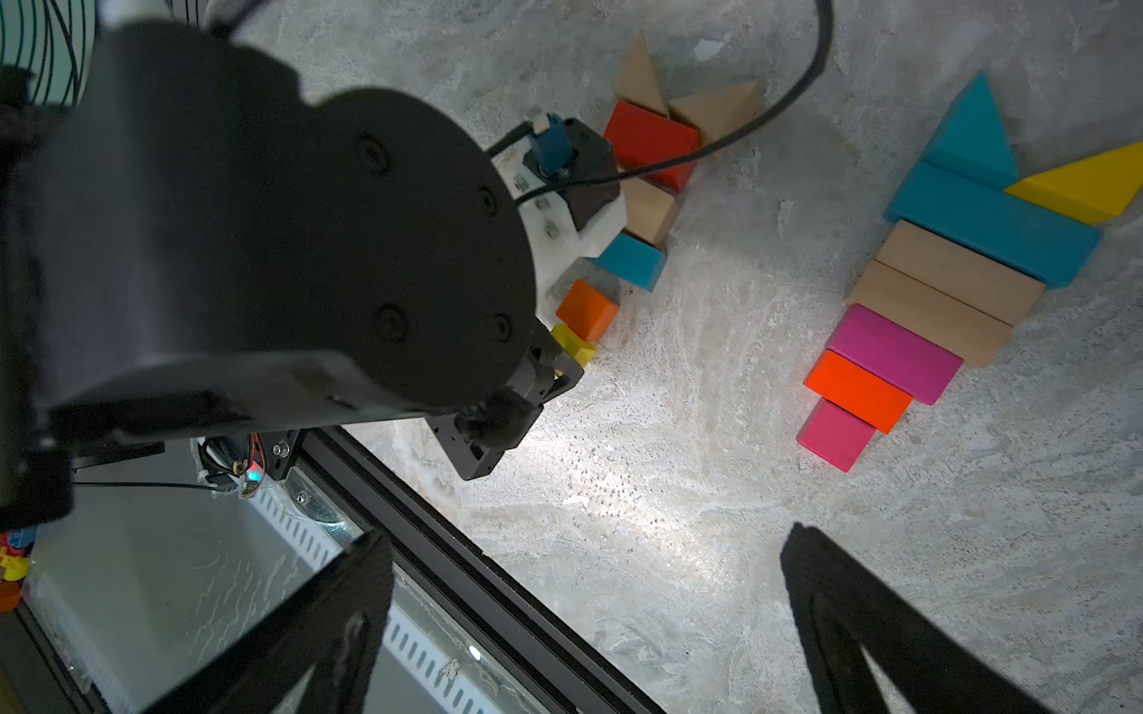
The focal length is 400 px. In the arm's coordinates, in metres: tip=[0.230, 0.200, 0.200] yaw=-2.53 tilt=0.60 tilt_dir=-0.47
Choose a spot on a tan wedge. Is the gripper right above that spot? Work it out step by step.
Tan wedge: pixel (639, 78)
Spot straight below the gripper: (670, 447)
Gap right in the image ≈ -0.017 m
Gap up in the image ≈ 0.237 m
Image right, in the arm's axes = (cos(yaw), sin(yaw)) = (cos(-2.53), sin(-2.53)) = (-0.819, -0.574)
Image up, in the arm's axes = (-sin(yaw), cos(yaw)) = (0.574, -0.819)
Move = gap right × image right + gap up × image up = -0.017 × (-0.819, -0.574) + 0.237 × (0.574, -0.819) = (0.150, -0.184) m
Target = tip + move = (0.230, 0.200) + (0.150, -0.184) = (0.380, 0.016) m
Length of the move = √(0.150² + (-0.184)²) = 0.237 m
Lined up (within 0.02 m)? 0.237 ≥ 0.02, so no
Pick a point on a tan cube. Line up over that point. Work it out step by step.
Tan cube: pixel (649, 210)
Spot straight below the gripper: (670, 447)
Gap right in the image ≈ -0.010 m
Gap up in the image ≈ 0.148 m
Image right, in the arm's axes = (cos(yaw), sin(yaw)) = (cos(-2.53), sin(-2.53)) = (-0.819, -0.574)
Image up, in the arm's axes = (-sin(yaw), cos(yaw)) = (0.574, -0.819)
Move = gap right × image right + gap up × image up = -0.010 × (-0.819, -0.574) + 0.148 × (0.574, -0.819) = (0.093, -0.115) m
Target = tip + move = (0.230, 0.200) + (0.093, -0.115) = (0.323, 0.085) m
Length of the move = √(0.093² + (-0.115)²) = 0.148 m
Lined up already (within 0.02 m)? 0.148 ≥ 0.02, so no
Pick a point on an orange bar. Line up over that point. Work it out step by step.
Orange bar: pixel (859, 389)
Spot straight below the gripper: (670, 447)
Gap right in the image ≈ 0.111 m
Gap up in the image ≈ 0.040 m
Image right, in the arm's axes = (cos(yaw), sin(yaw)) = (cos(-2.53), sin(-2.53)) = (-0.819, -0.574)
Image up, in the arm's axes = (-sin(yaw), cos(yaw)) = (0.574, -0.819)
Move = gap right × image right + gap up × image up = 0.111 × (-0.819, -0.574) + 0.040 × (0.574, -0.819) = (-0.068, -0.096) m
Target = tip + move = (0.230, 0.200) + (-0.068, -0.096) = (0.162, 0.104) m
Length of the move = √((-0.068)² + (-0.096)²) = 0.118 m
Lined up already (within 0.02 m)? 0.118 ≥ 0.02, so no
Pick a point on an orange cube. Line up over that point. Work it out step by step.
Orange cube: pixel (589, 310)
Spot straight below the gripper: (670, 447)
Gap right in the image ≈ -0.054 m
Gap up in the image ≈ 0.090 m
Image right, in the arm's axes = (cos(yaw), sin(yaw)) = (cos(-2.53), sin(-2.53)) = (-0.819, -0.574)
Image up, in the arm's axes = (-sin(yaw), cos(yaw)) = (0.574, -0.819)
Move = gap right × image right + gap up × image up = -0.054 × (-0.819, -0.574) + 0.090 × (0.574, -0.819) = (0.096, -0.043) m
Target = tip + move = (0.230, 0.200) + (0.096, -0.043) = (0.326, 0.157) m
Length of the move = √(0.096² + (-0.043)²) = 0.105 m
Lined up already (within 0.02 m)? 0.105 ≥ 0.02, so no
